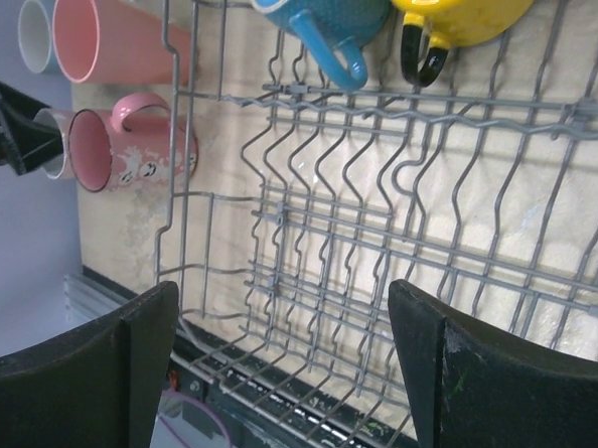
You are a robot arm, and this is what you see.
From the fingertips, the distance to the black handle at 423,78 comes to 21.6cm.
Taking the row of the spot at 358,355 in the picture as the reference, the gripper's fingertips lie above it.
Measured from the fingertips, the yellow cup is 20.7cm away.
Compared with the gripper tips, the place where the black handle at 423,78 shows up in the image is higher.
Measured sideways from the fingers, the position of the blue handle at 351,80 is 5.2cm to the right.
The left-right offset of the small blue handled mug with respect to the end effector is 3.3cm to the right.
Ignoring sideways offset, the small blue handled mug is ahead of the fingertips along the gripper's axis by 22.0cm.
